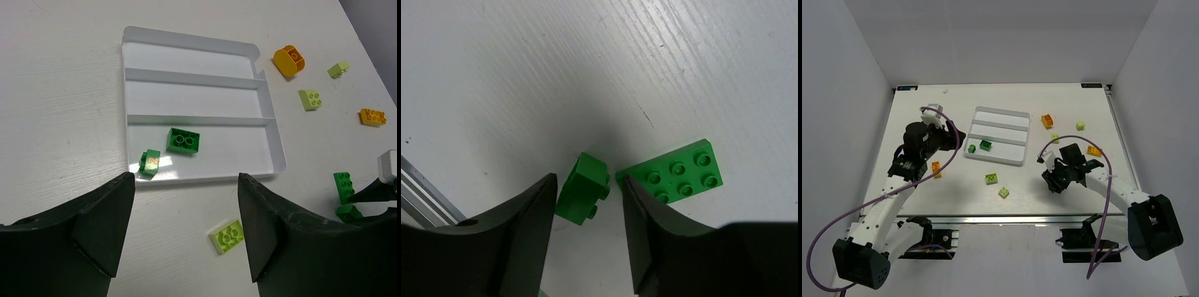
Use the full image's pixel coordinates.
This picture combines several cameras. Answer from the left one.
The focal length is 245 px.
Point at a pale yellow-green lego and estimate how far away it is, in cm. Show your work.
Position in the image: (227, 235)
Opposite edges: (223, 226), (232, 246)
Apparent size = sqrt((232 - 223)^2 + (246 - 226)^2) = 22 px
Real size ≈ 3.2 cm
Depth = focal length * real size / apparent size = 245 * 3.2 / 22 = 35.6 cm
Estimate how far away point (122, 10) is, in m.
0.447
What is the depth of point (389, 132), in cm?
59.1
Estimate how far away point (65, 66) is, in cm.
38.1
